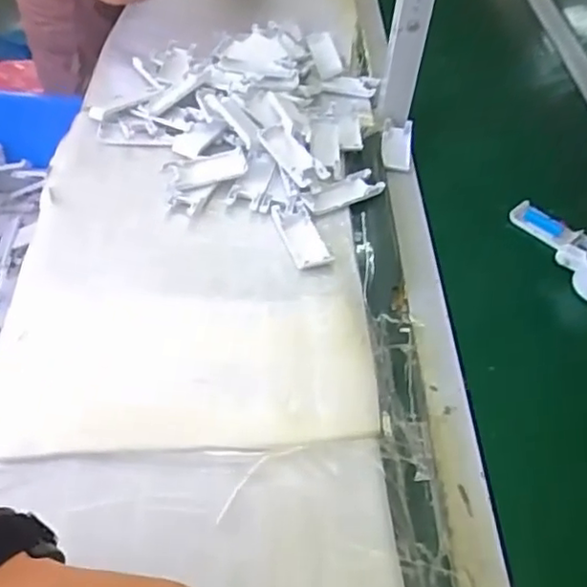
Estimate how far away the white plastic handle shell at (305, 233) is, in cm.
71.2
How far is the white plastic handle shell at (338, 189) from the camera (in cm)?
76.9
